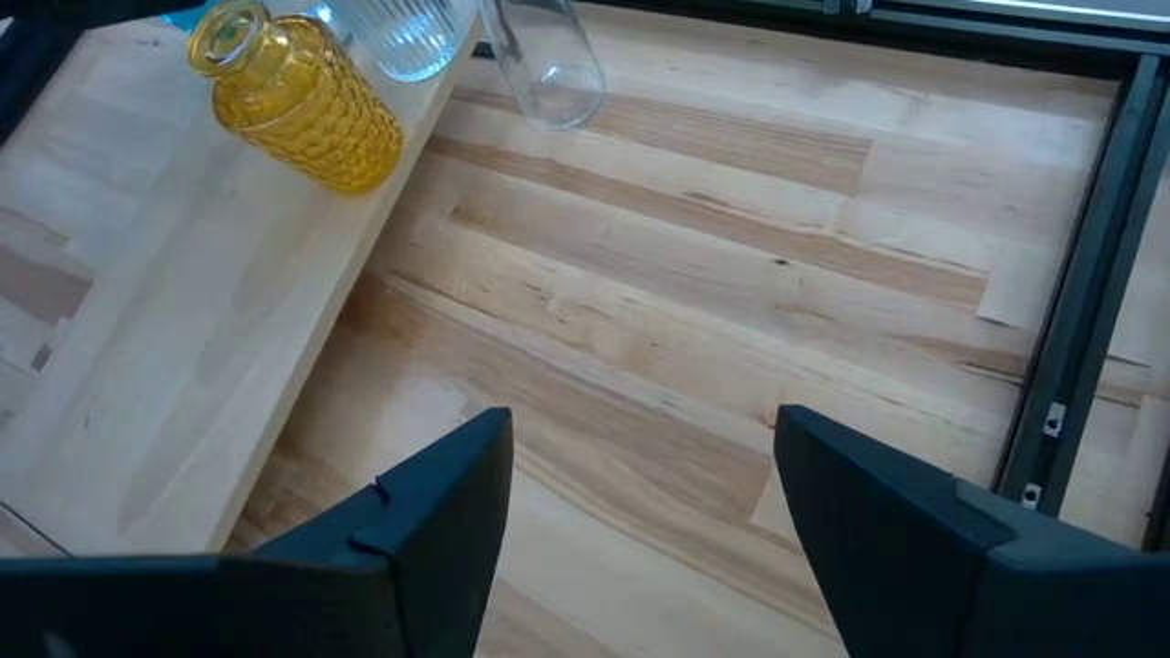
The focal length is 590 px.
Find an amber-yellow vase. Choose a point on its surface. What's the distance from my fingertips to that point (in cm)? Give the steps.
Where the fingertips would meet: at (654, 430), depth ≈ 10.9 cm
Amber-yellow vase: at (295, 99), depth ≈ 28.7 cm
Ahead = object depth - fingertip depth = 28.7 - 10.9 = 17.8 cm
Right of the fingertips ≈ -15.8 cm
Down from the fingertips ≈ -13.1 cm
Straight-line distance = √(ahead² + right² + down²) = √(17.8² + (-15.8)² + (-13.1)²) = 27.2 cm
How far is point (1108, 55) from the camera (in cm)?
29.3
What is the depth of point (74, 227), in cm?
50.1
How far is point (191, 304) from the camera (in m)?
0.370
